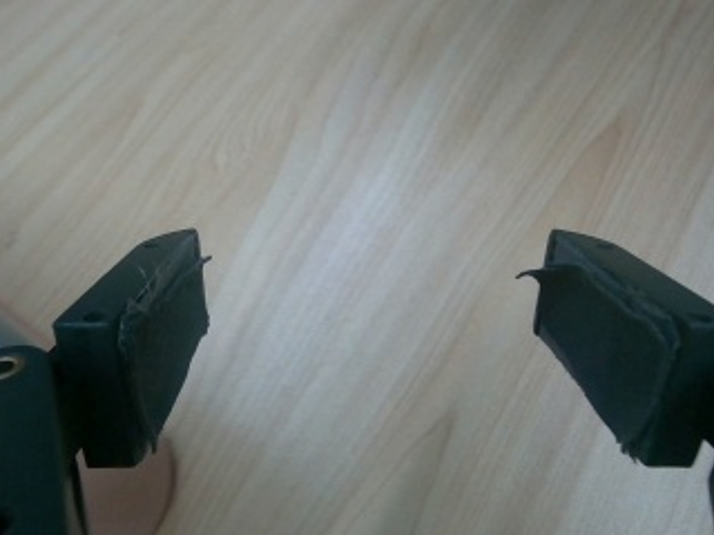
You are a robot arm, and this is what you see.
- does the spot at pixel (630, 342) sit closer to the lens than the spot at pixel (306, 460) does
Reply YES or NO.
= YES
- camera to the spot at pixel (105, 473) distance pls
Answer in millimetres.
= 172
- Work out how far the spot at pixel (206, 469) is from the camera's viewpoint. Answer in millimetres.
= 172
- How far is the spot at pixel (105, 473) located from the spot at pixel (630, 342), in millimetres?
= 177
- Is the spot at pixel (358, 409) less than 400 millimeters from the camera? Reply YES or NO.
= YES
- From where this photo was taken, how far away is the spot at pixel (349, 130), in millimetres?
= 234
